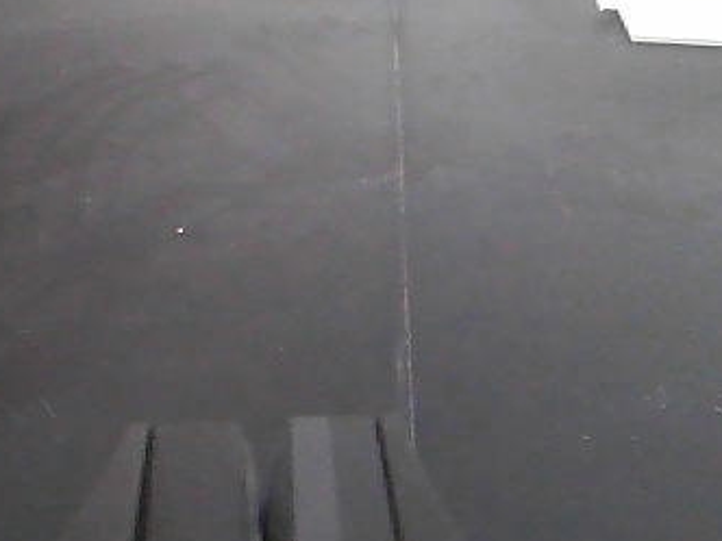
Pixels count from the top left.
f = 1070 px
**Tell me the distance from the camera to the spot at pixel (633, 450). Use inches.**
14.0

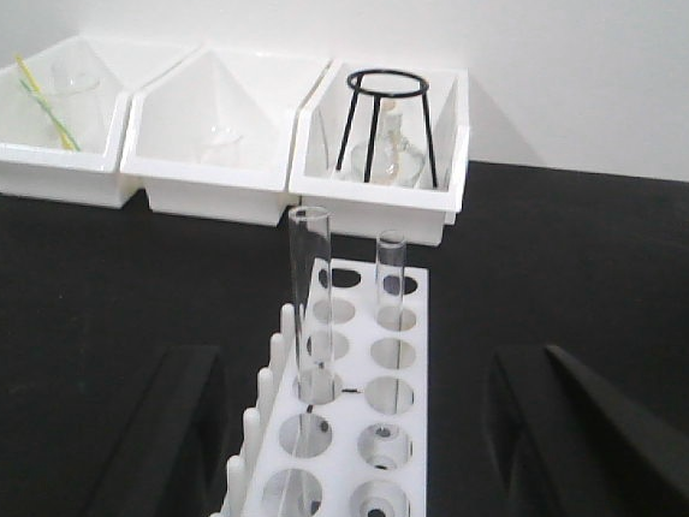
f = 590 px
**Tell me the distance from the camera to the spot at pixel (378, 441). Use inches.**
10.2

